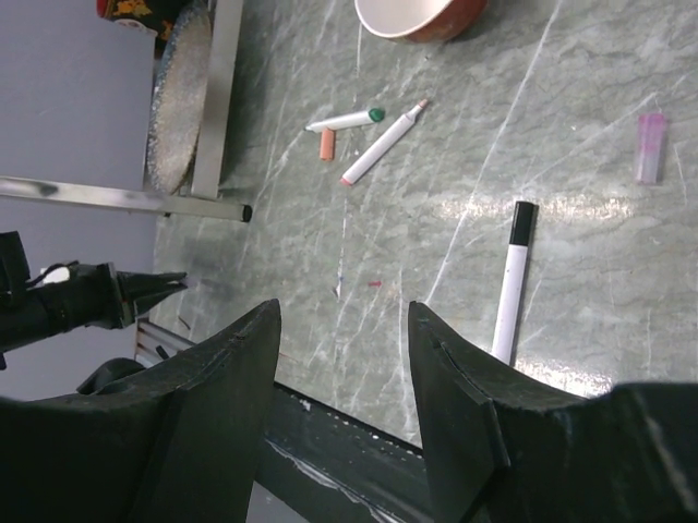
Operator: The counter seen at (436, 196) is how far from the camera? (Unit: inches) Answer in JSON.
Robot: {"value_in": 14}
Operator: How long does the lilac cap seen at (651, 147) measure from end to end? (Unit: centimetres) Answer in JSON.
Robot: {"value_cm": 4}
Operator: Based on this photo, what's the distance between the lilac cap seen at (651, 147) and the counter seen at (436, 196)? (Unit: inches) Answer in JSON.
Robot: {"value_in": 6}
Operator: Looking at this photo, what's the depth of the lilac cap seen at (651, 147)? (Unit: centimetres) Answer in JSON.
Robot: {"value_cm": 25}
